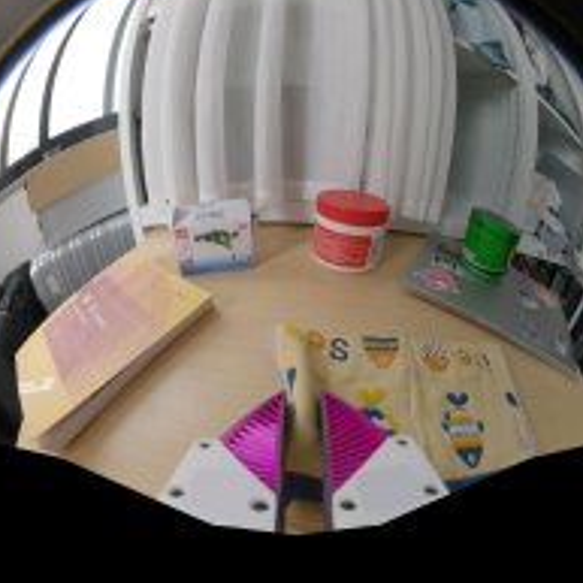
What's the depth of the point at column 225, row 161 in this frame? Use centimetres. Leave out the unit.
33.8

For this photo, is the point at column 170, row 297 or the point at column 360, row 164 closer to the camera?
point at column 170, row 297

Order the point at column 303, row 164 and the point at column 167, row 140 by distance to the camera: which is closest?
point at column 167, row 140

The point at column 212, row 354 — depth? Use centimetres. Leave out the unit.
22.8

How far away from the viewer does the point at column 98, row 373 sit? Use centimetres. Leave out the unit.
17.2

